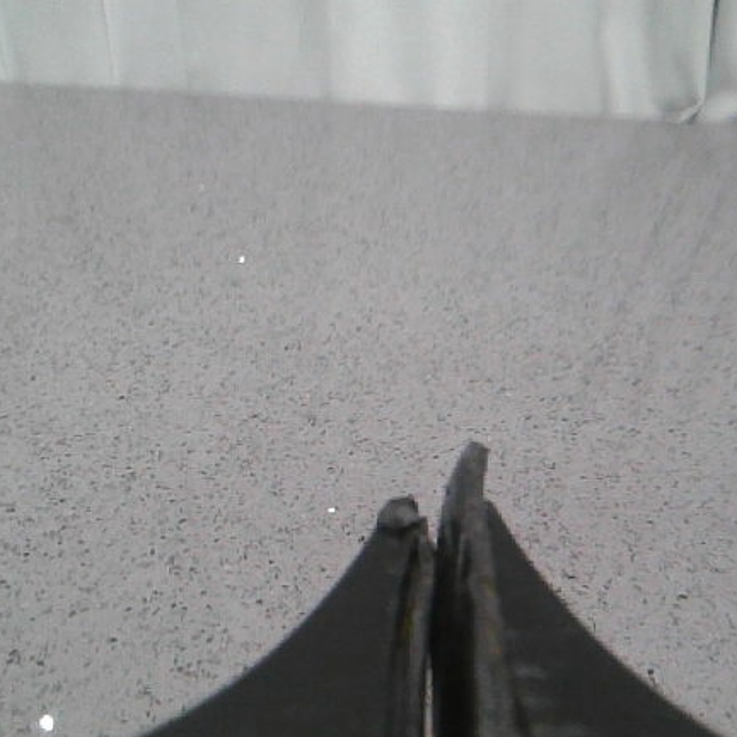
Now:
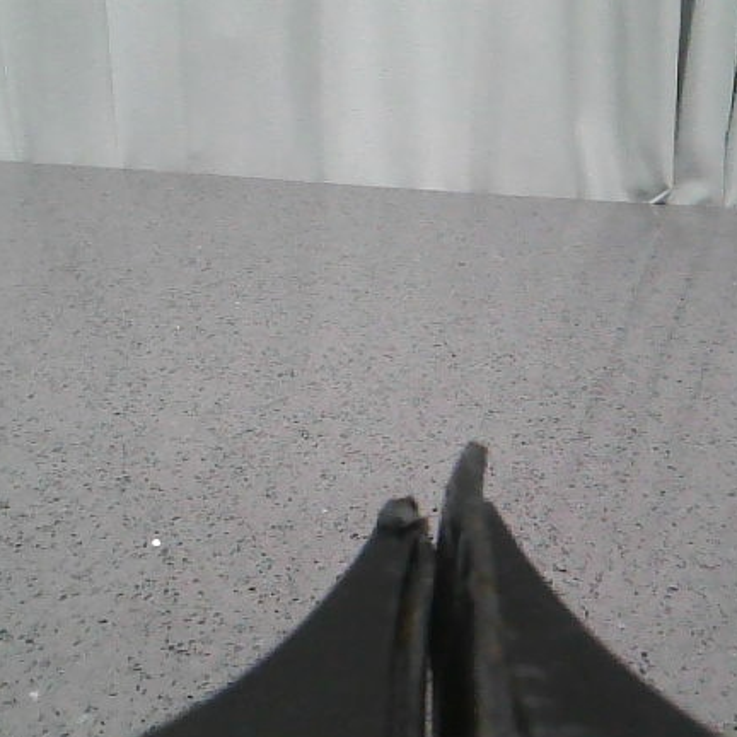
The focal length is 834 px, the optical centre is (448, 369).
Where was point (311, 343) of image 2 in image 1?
[318, 307]
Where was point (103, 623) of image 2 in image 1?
[112, 642]
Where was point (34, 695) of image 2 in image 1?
[47, 722]
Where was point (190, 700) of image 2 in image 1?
hidden
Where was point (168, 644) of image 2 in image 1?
[176, 664]
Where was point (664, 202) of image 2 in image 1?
[694, 119]
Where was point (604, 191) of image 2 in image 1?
[631, 106]
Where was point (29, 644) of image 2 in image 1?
[40, 666]
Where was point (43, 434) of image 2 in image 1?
[47, 422]
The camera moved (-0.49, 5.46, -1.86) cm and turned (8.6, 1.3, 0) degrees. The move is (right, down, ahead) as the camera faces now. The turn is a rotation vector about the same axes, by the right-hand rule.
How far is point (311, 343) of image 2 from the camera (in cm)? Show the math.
Match in image 1: (318, 307)
Lens distortion: small
Without the rotation = (318, 307) rotated by (-8.6, -1.3, 0) degrees = (298, 432)
Parallax in y = 432 - 343 = 89 px
Pixels from centre = 432 - 369 = 63 px
Depth = (focal length × move down - pixels from centre × move ahead) / parallax = (834 × 5.46 - 63 × (-1.86)) / 89 = (4553.64 - (-117.18)) / 89 = 4670.82 / 89 = 52.5 cm
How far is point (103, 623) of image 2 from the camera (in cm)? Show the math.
Match in image 1: (112, 642)
Lens distortion: small
Without the rotation = (112, 642) rotated by (-8.6, -1.3, 0) degrees = (67, 793)
Parallax in y = 793 - 623 = 170 px
Pixels from centre = 793 - 369 = 424 px
Depth = (focal length × move down - pixels from centre × move ahead) / parallax = (834 × 5.46 - 424 × (-1.86)) / 170 = (4553.64 - (-788.64)) / 170 = 5342.28 / 170 = 31.4 cm
